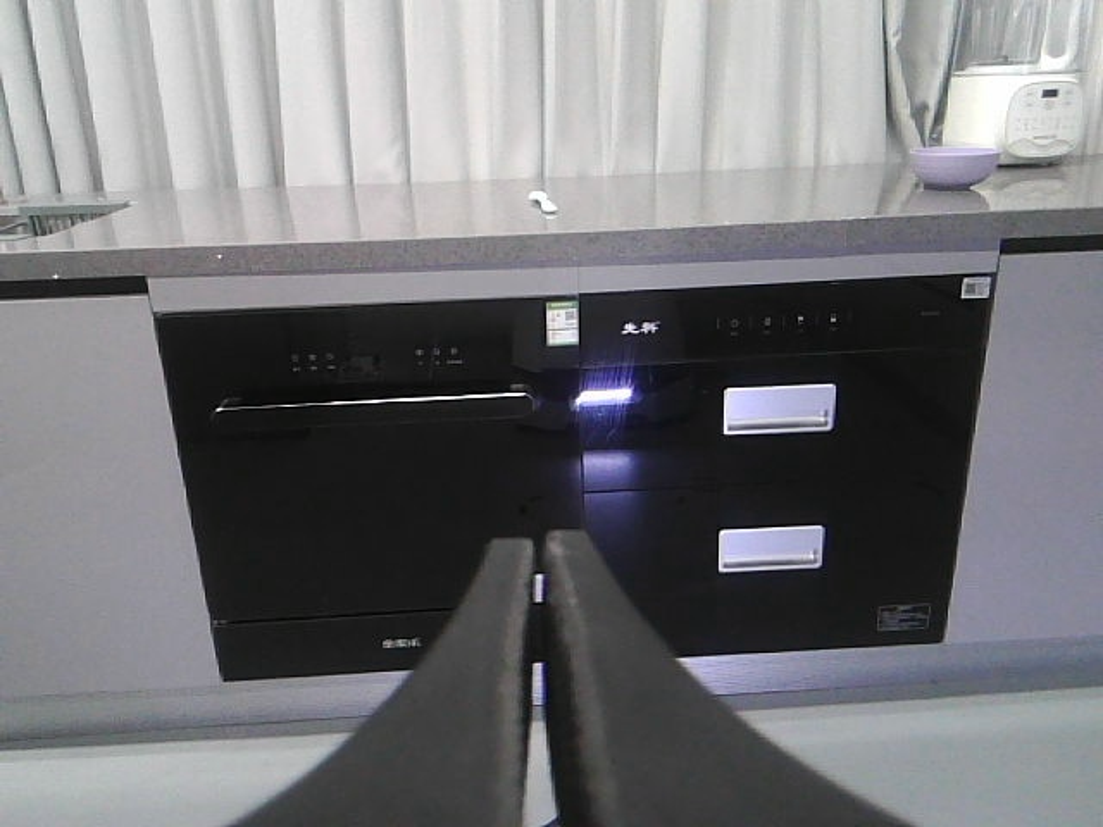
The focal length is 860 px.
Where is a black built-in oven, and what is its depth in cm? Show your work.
Location: (755, 447)
Edge pixels: (188, 496), (968, 458)
Apparent size = sqrt((968 - 188)^2 + (496 - 458)^2) = 781 px
True size ≈ 116.1 cm
Distance = focal length * true size / apparent size = 860 * 116.1 / 781 = 127.8 cm
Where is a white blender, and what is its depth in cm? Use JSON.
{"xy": [1012, 95], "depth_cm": 153.4}
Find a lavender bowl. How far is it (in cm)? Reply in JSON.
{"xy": [943, 167], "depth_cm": 133.3}
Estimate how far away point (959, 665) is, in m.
1.467
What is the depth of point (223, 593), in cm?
133.2
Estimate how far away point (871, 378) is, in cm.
126.3
